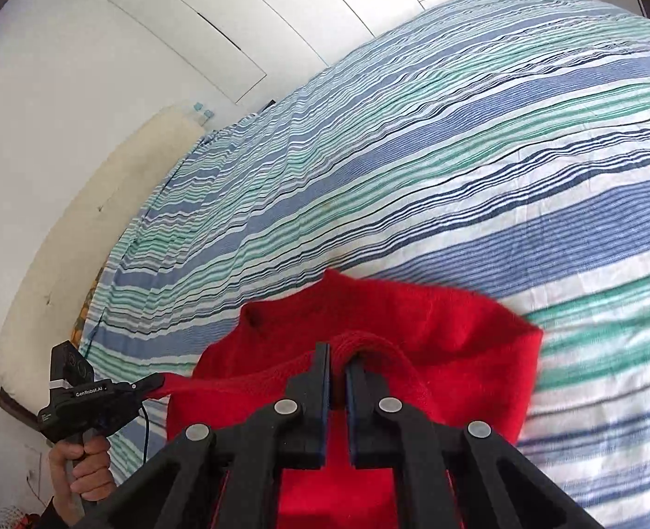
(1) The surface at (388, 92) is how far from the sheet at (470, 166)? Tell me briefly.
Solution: About 33.7 cm, straight-line.
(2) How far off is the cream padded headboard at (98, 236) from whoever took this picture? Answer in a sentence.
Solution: That's 85.6 cm.
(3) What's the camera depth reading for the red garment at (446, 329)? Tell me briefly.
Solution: 15.4 cm from the camera.
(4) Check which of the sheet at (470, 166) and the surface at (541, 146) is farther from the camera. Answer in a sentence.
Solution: The sheet at (470, 166) is deeper.
